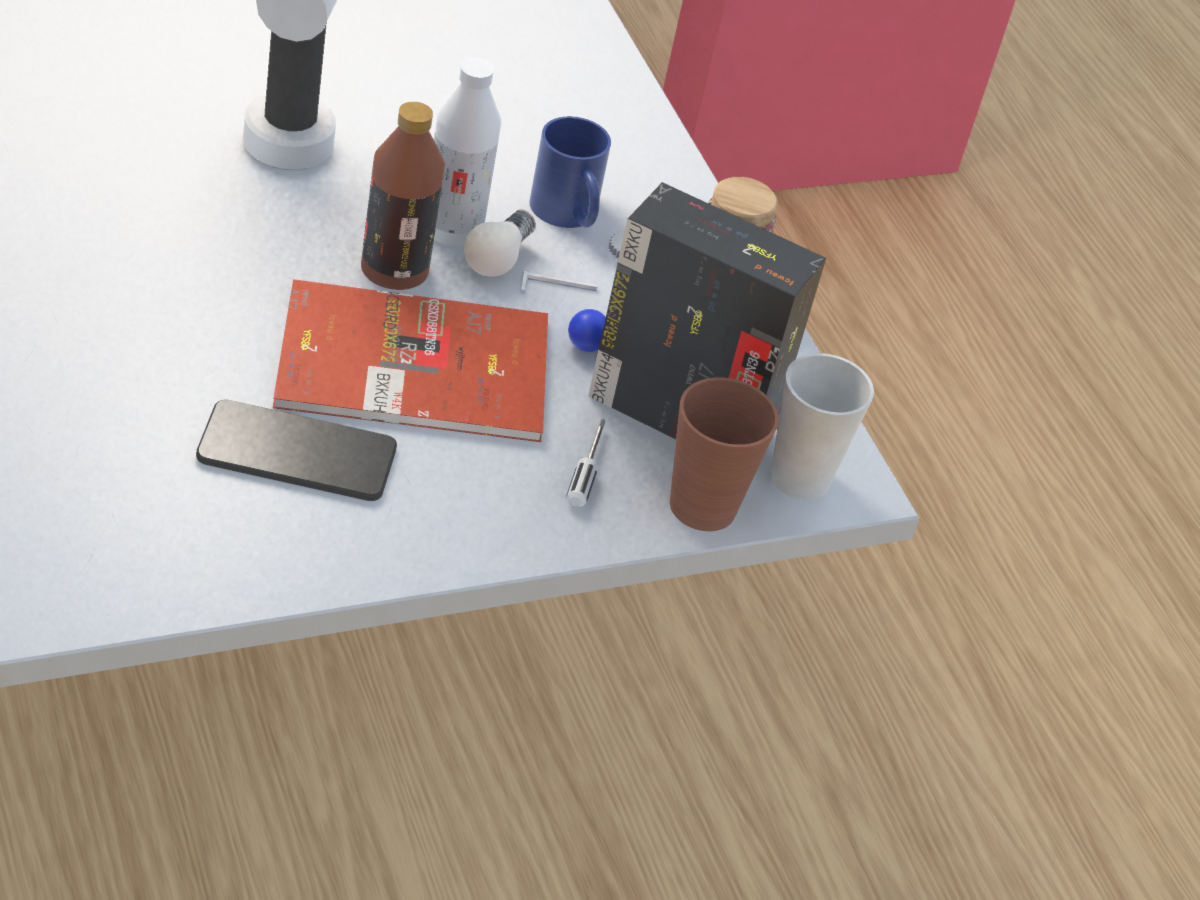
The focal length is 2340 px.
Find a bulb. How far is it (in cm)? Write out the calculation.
Position in the image: (498, 243)
Endpoints: (476, 226), (518, 251)
Size in the image = sqrt((518 - 476)**2 + (251 - 226)**2) = 49 px
Real size ~ 4.5 cm
Depth = focal length * real size / size in the image = 2340 * 4.5 / 49 = 214.9 cm
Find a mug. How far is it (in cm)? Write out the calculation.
Position in the image: (570, 172)
Endpoints: (560, 226), (580, 117)
Size in the image = sqrt((580 - 560)**2 + (226 - 117)**2) = 111 px
Real size ~ 10.6 cm
Depth = focal length * real size / size in the image = 2340 * 10.6 / 111 = 223.5 cm
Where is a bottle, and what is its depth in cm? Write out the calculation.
Position in the image: (466, 151)
Endpoints: (438, 147), (495, 156)
Size in the image = sqrt((495 - 438)**2 + (156 - 147)**2) = 58 px
Real size ~ 5.3 cm
Depth = focal length * real size / size in the image = 2340 * 5.3 / 58 = 213.8 cm
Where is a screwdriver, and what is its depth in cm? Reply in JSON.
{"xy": [584, 474], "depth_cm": 197.1}
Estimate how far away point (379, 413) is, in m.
1.996
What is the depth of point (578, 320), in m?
2.086
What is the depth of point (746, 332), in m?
1.936
